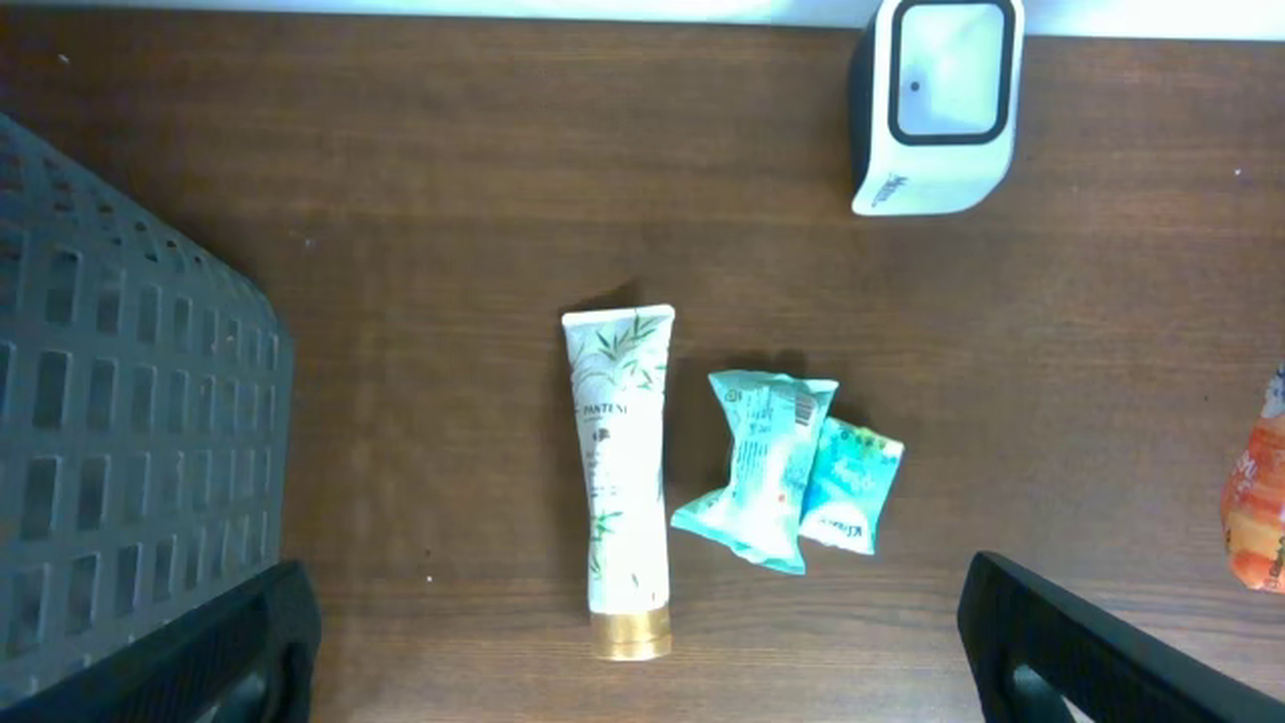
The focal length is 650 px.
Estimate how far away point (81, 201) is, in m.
0.244
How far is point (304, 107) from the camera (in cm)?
46.0
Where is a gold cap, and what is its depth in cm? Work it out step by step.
Pixel: (631, 635)
Endpoints: (594, 638), (670, 632)
Apparent size = sqrt((670 - 594)^2 + (638 - 632)^2) = 76 px
True size: about 4.5 cm
Depth = focal length * true size / apparent size = 650 * 4.5 / 76 = 38.5 cm
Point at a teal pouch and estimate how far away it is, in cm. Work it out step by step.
Pixel: (743, 515)
Endpoints: (736, 554), (768, 374)
Apparent size = sqrt((768 - 736)^2 + (554 - 374)^2) = 183 px
True size: about 11.2 cm
Depth = focal length * true size / apparent size = 650 * 11.2 / 183 = 39.8 cm
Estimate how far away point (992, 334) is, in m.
0.449
